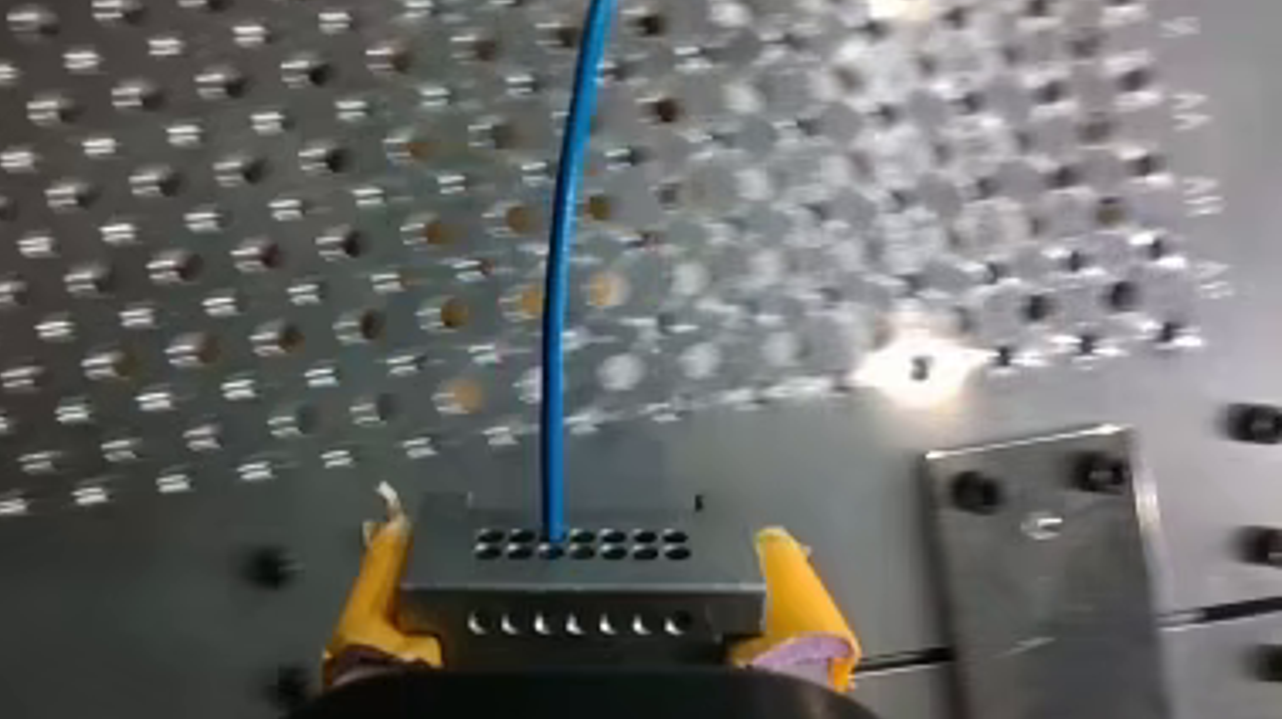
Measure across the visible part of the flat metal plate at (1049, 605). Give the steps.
True size ≈ 4.8 cm
Edge pixels: (944, 632), (1150, 606)
Size in the image = √((1150 − 944)² + (632 − 606)²) = 208 px
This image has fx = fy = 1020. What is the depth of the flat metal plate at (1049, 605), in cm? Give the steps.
Depth = focal length × true size / size in the image = 1020 × 4.8 / 208 = 23.5 cm
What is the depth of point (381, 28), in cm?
23.9
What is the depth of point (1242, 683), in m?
0.252
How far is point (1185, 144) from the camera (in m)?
0.243
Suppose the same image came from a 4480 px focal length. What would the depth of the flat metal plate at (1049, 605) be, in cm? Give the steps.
Depth = focal length × true size / size in the image = 4480 × 4.8 / 208 = 103.4 cm
